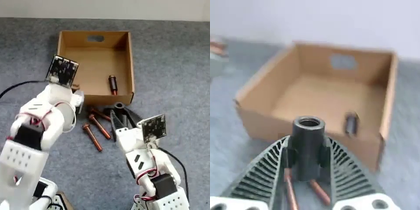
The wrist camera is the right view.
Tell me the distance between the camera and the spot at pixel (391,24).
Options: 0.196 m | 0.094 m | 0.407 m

0.407 m

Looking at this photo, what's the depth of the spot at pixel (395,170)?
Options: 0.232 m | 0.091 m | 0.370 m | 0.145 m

0.232 m

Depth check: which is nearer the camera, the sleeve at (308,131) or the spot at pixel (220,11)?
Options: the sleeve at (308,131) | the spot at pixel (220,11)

the sleeve at (308,131)

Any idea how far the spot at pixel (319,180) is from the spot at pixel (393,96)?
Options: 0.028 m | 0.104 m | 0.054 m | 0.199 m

0.199 m

